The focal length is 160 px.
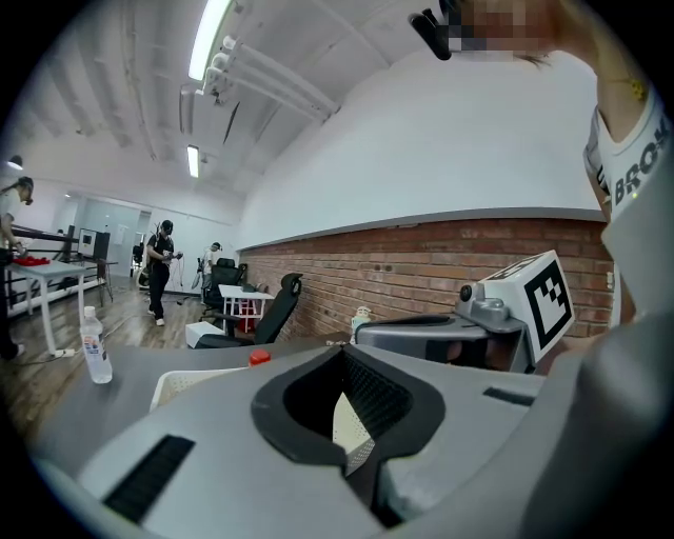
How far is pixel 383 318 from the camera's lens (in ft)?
2.71

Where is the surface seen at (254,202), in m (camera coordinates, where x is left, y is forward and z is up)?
(1.783, 3.038, 1.390)

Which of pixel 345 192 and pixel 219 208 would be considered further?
pixel 219 208

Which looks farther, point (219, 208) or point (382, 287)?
point (219, 208)

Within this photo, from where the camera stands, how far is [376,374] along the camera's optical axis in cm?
7.0

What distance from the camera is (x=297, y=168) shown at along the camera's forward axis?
1639 mm

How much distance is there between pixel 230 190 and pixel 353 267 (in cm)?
480.1

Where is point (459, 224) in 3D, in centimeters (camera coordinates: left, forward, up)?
(-54.9, 60.5, 19.4)

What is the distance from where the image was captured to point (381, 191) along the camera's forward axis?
0.78 meters

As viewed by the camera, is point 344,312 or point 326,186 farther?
point 326,186

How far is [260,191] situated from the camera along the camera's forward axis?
283.1cm

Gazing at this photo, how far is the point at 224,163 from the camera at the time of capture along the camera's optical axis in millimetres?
2708

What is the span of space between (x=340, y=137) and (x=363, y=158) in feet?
1.59

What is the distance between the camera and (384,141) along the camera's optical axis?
2.617 ft

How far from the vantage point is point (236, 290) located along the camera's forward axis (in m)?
1.90

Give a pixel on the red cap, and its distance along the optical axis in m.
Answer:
(259, 358), 0.206 m

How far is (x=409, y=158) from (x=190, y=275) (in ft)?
16.28

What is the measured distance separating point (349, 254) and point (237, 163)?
138.17 inches
